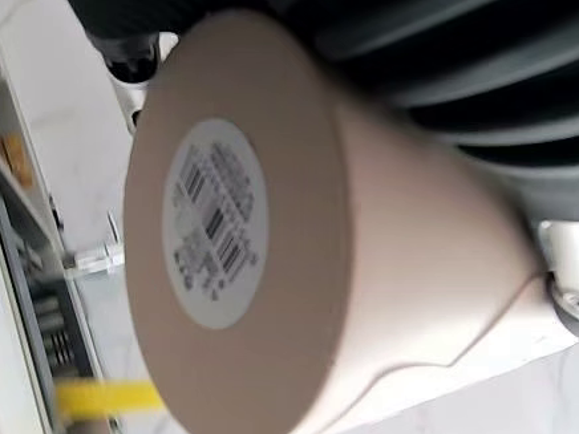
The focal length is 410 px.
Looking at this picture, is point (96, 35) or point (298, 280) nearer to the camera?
point (298, 280)

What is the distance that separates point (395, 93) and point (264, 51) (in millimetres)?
23

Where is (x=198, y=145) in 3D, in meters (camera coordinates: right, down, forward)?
(-0.018, -0.014, 0.085)

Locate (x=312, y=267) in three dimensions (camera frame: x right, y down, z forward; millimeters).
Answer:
(4, 8, 64)

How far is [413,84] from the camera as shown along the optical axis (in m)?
0.06

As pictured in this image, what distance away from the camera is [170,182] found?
9.2 cm

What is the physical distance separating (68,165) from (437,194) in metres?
0.96

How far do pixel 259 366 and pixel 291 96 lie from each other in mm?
46

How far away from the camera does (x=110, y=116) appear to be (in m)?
0.97

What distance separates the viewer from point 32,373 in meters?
0.25

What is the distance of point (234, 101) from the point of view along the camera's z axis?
7.8 centimetres

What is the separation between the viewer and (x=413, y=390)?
0.08 metres

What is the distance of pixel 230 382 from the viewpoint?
75 millimetres

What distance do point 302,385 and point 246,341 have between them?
14 mm

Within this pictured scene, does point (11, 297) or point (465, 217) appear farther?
point (11, 297)

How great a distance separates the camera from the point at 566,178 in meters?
0.07

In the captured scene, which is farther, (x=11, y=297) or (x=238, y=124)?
(x=11, y=297)
